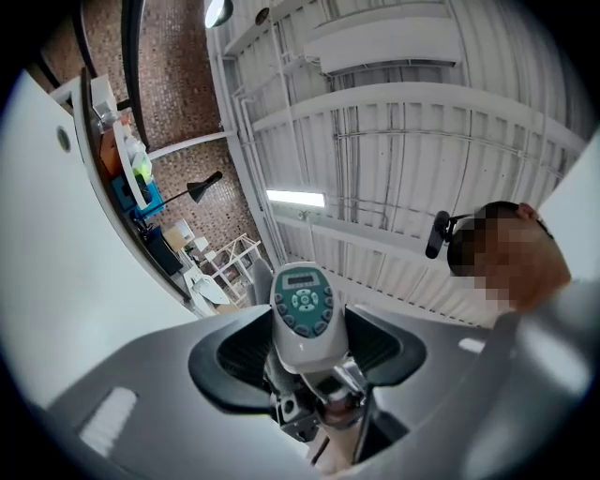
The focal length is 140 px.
Query: Which is further into the scene, the surface at <230, 186> or the surface at <364, 244>?
Result: surface at <230, 186>
Query: Quick one: depth of the surface at <302, 239>, in cm? Just the number.
Result: 357
Query: Compute the depth of the surface at <186, 249> in camera coordinates. (Unit: cm) Just the number.
Result: 171
Query: Which of the two, the surface at <331, 271> or the surface at <211, 149>, is further from the camera?
Result: surface at <331, 271>
